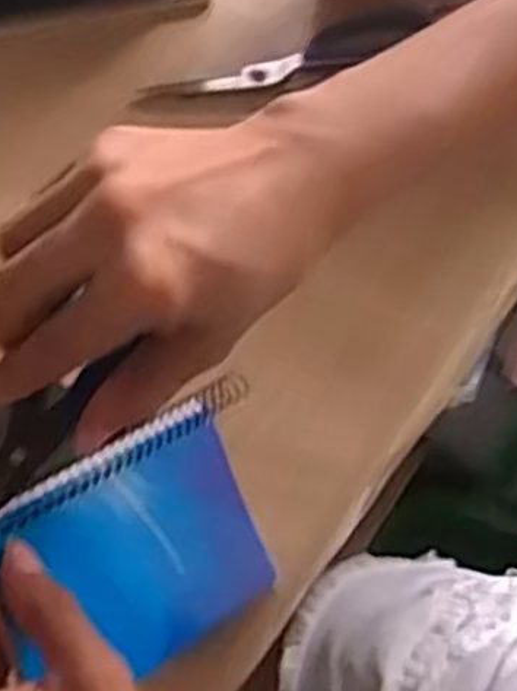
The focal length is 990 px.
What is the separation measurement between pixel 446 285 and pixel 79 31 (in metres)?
0.29

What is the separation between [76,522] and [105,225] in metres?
0.13

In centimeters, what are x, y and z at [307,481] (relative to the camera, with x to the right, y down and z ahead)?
(2.2, 6.4, 48.2)

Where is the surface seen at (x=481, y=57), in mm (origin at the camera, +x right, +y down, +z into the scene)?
(76, -99, 351)

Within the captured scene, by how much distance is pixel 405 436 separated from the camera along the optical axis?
0.53m

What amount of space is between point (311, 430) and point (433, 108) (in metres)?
0.21

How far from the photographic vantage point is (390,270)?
580 millimetres

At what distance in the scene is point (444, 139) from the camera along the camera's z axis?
1.156 feet

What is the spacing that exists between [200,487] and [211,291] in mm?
145

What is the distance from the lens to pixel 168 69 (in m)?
0.66

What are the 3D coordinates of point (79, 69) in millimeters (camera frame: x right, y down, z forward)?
(-122, -189, 661)

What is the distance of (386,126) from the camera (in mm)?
342

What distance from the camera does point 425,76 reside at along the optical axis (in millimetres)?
353

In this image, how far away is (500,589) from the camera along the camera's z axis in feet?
2.04

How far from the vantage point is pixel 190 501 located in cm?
42.3

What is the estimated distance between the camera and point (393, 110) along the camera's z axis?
34.4 centimetres
